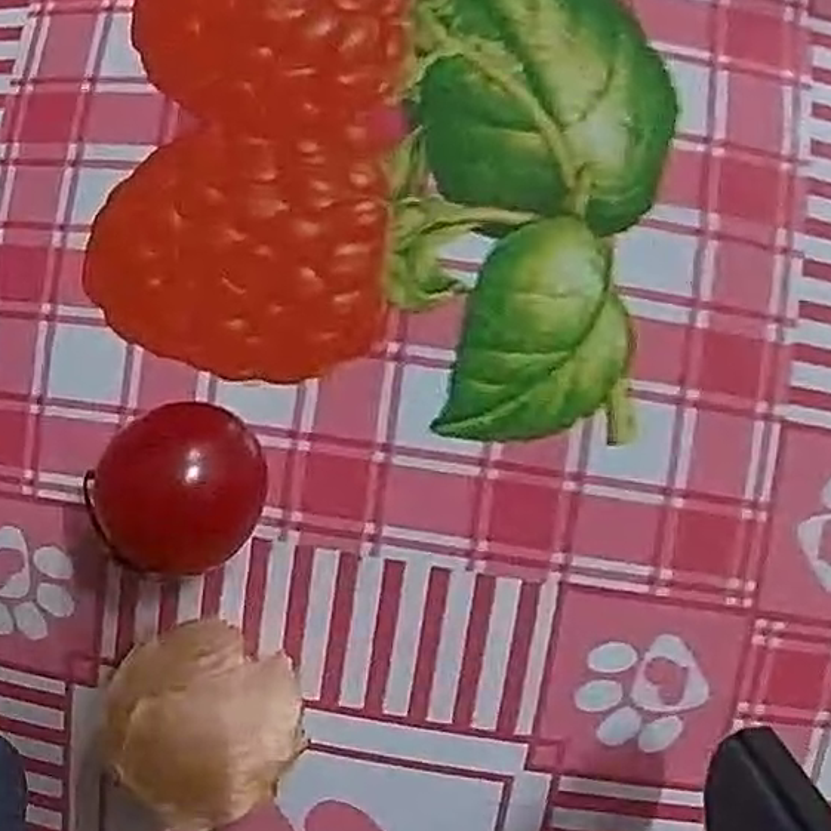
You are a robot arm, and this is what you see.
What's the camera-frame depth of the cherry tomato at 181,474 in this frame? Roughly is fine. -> around 12 cm
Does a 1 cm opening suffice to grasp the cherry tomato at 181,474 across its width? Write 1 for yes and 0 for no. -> 0
